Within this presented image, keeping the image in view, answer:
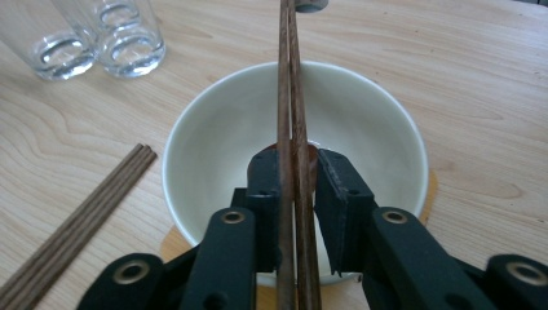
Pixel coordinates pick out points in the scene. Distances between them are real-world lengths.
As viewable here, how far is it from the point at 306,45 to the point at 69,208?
246mm

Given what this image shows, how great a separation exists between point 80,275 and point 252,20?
28.1 cm

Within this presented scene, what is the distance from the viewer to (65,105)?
10.12 inches

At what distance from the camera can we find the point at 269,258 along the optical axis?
0.078 meters

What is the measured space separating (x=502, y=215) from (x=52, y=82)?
39.2cm

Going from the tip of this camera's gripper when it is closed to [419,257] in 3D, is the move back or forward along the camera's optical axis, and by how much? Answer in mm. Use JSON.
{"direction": "back", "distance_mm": 56}

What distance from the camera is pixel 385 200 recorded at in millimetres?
143

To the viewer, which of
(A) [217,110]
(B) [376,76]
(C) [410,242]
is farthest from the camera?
(B) [376,76]

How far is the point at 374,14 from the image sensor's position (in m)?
0.302

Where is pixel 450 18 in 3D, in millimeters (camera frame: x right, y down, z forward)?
(185, -142, 290)

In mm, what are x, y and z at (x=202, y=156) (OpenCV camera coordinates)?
(-39, 1, 156)

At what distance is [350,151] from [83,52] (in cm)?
28.3

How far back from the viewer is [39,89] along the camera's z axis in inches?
10.69

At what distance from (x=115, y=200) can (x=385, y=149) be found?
179 millimetres

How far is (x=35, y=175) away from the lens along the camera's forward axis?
0.708 ft

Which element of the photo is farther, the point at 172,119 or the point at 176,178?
the point at 172,119

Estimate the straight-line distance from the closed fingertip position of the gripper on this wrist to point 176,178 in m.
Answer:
0.058

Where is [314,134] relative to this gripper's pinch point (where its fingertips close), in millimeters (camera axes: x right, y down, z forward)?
(18, -20, 72)

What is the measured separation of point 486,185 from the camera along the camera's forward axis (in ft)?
0.612

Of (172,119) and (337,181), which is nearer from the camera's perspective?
(337,181)

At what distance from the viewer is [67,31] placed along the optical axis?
28.7cm

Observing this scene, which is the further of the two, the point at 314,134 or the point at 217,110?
the point at 314,134

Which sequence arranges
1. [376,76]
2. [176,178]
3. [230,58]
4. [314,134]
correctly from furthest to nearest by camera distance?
[230,58] > [376,76] > [314,134] > [176,178]

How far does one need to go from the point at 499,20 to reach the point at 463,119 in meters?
0.151

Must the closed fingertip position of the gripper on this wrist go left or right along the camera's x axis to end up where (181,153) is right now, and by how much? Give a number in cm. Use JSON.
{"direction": "left", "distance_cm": 5.5}

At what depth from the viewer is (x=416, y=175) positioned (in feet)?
0.401

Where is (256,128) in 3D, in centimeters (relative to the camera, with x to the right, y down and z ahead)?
(-1.1, -1.7, 18.2)
